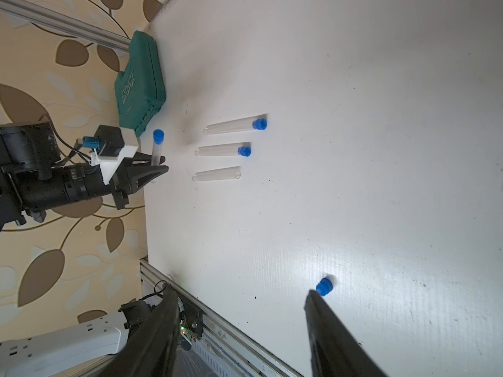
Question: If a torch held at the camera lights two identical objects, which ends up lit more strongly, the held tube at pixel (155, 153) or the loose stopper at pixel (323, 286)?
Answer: the loose stopper

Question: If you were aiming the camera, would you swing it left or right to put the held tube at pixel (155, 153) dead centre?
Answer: left

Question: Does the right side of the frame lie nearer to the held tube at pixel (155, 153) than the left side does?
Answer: no

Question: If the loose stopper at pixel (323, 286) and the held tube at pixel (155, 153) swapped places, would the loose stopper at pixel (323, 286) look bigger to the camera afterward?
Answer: no

